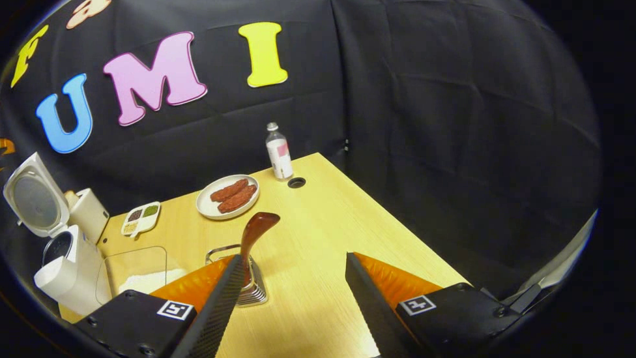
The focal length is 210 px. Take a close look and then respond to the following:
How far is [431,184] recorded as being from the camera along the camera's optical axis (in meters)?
0.749

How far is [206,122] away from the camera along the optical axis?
2.228ft

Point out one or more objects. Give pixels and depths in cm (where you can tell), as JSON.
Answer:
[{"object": "wire chopstick holder", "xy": [251, 291]}, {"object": "small bottle", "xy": [279, 151], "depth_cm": 60.1}, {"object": "wooden table", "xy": [343, 220], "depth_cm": 47.5}, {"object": "wooden spoon", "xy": [256, 229], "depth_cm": 24.6}, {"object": "white rice cooker", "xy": [69, 268]}]

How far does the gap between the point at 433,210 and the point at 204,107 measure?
3.318 feet

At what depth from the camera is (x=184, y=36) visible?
0.467 metres

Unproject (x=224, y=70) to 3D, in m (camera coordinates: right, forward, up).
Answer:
(-0.334, 0.619, 0.450)

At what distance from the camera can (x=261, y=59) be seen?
2.191ft

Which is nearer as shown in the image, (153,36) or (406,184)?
(153,36)

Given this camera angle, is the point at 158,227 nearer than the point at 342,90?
Yes

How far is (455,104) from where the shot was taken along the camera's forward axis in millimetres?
543

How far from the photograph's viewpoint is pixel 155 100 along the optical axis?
0.531m

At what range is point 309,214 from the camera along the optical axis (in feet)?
1.669

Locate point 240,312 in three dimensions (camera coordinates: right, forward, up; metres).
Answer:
(-0.125, 0.282, -0.273)

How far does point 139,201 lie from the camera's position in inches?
25.56

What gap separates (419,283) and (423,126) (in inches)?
28.96

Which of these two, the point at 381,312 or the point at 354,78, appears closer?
the point at 381,312

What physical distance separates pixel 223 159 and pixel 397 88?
763 mm

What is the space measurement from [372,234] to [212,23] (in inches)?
36.45
